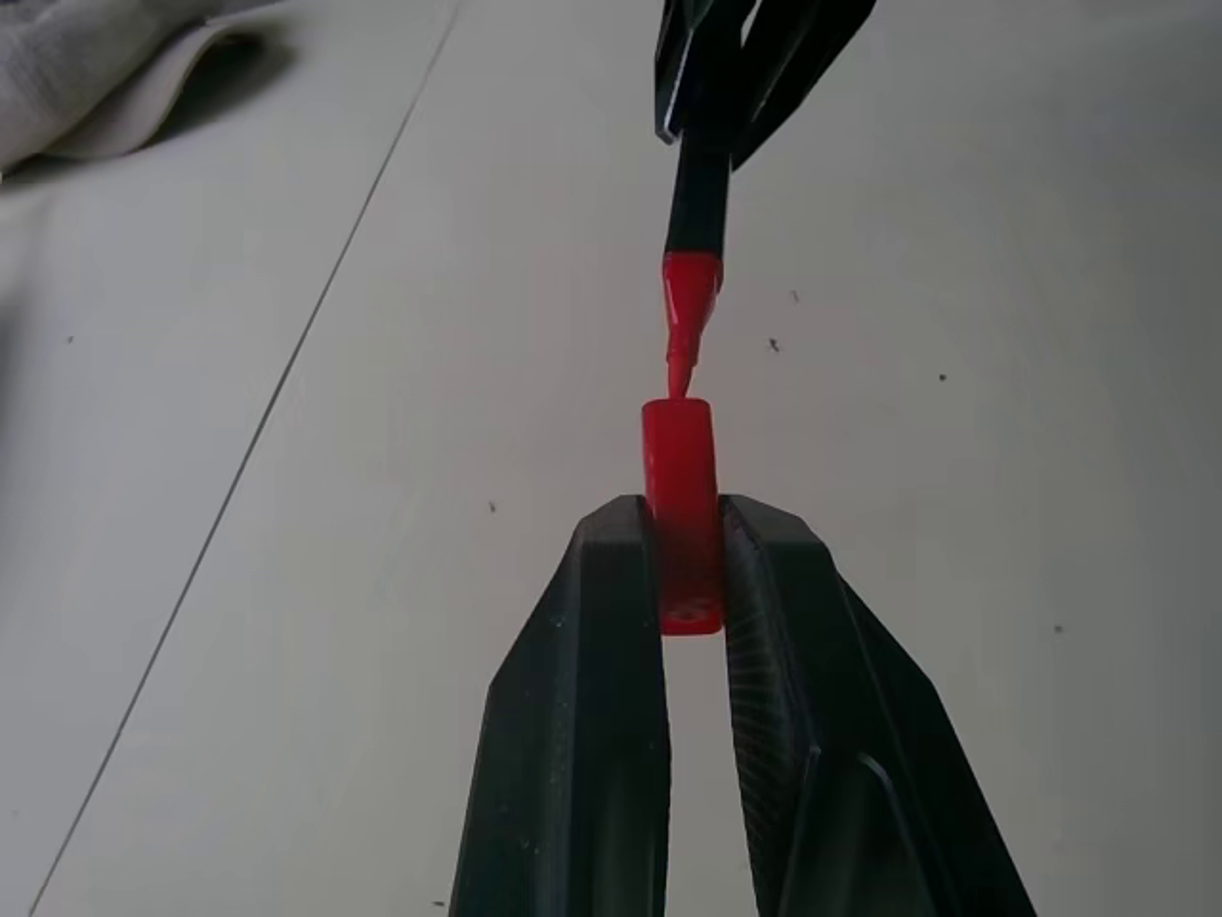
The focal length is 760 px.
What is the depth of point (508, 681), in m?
0.069
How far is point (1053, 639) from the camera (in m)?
0.160
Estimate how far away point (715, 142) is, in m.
0.129
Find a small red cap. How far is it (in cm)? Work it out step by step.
Location: (680, 476)
Endpoints: (673, 400), (694, 633)
Apparent size = √((694 − 673)² + (633 − 400)²) = 234 px
Physical size ≈ 3.2 cm
Distance = focal length × physical size ÷ apparent size = 760 × 3.2 ÷ 234 = 10.4 cm
